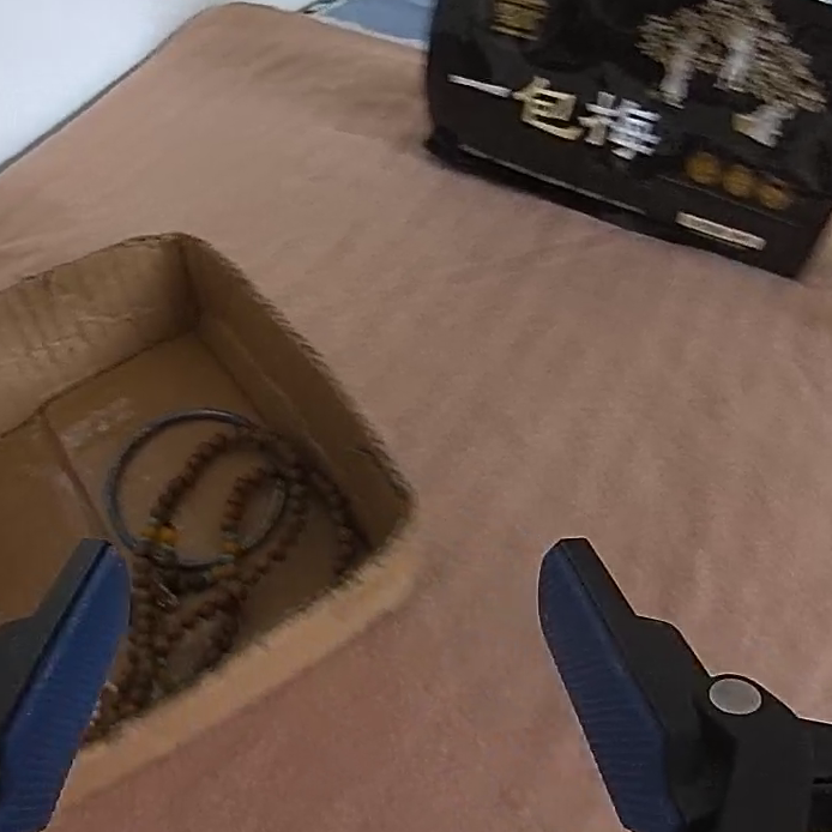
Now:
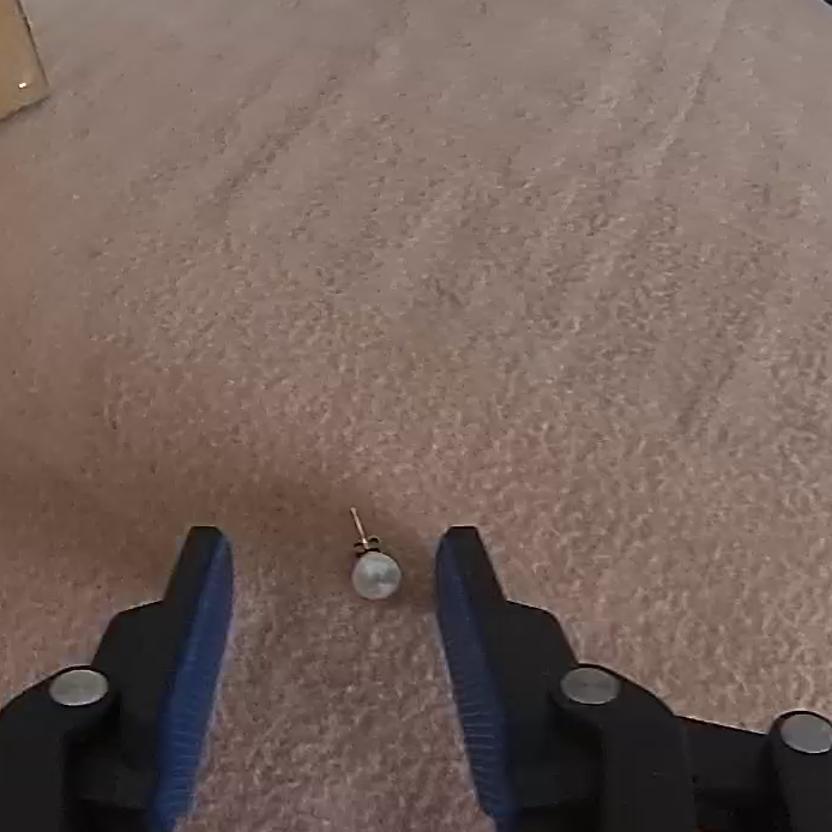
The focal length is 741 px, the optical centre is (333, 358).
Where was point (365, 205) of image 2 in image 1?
hidden
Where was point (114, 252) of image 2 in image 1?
[528, 801]
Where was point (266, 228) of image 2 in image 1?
hidden
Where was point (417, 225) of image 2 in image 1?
hidden
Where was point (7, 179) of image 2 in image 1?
[403, 707]
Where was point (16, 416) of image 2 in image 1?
out of view
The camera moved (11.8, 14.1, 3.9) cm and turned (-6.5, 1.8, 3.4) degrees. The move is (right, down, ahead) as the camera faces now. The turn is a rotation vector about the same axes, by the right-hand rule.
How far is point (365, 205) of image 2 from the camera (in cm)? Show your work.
Same point in image 1: hidden, so can't triangulate
Depth by eye: about 18.1 cm
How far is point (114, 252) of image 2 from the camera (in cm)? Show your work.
Same point in image 1: (528, 801)
Lens distortion: too large to triangulate
Depth by eye: about 17.7 cm
